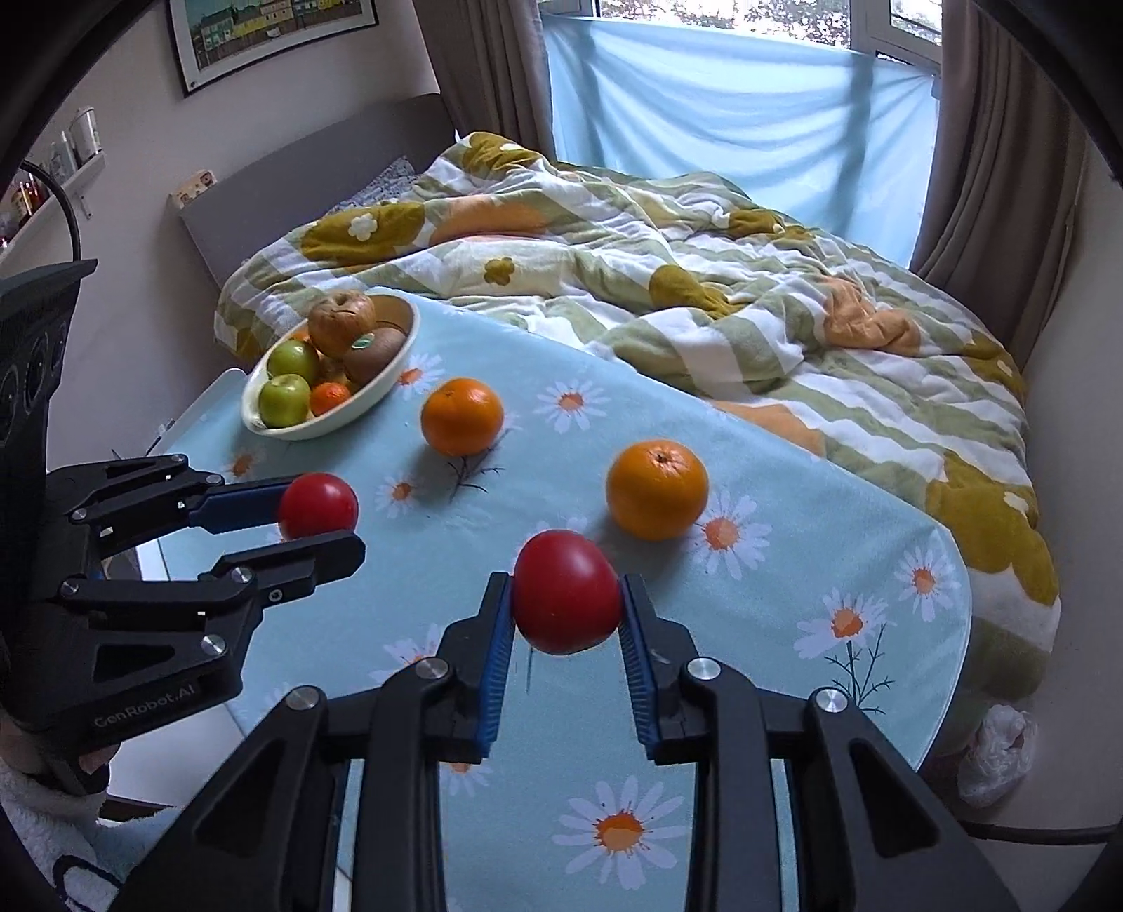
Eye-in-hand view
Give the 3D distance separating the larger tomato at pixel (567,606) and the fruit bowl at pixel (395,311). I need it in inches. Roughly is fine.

Approximately 16 inches.

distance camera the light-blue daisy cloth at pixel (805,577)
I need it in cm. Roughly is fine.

Approximately 22 centimeters.

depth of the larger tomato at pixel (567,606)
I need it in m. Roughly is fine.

About 0.10 meters.

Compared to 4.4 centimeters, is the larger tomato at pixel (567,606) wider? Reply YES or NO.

NO

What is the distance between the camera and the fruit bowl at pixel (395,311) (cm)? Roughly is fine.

The camera is 40 centimeters from the fruit bowl at pixel (395,311).

